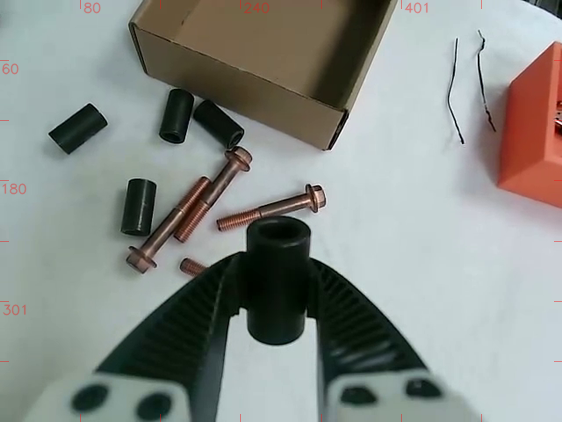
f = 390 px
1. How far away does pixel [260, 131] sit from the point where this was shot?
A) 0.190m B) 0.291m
B)
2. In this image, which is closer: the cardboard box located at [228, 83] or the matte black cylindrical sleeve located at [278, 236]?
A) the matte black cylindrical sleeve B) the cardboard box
A)
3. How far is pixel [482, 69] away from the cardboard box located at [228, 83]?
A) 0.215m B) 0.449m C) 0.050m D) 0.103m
A)
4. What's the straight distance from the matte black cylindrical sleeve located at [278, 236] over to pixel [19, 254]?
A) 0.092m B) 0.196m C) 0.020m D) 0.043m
B)
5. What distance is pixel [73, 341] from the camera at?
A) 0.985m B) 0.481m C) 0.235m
C)
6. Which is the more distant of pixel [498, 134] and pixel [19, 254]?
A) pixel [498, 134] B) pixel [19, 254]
A)
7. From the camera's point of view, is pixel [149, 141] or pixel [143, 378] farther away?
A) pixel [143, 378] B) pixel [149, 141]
B)
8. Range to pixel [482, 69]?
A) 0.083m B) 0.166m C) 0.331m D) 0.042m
C)
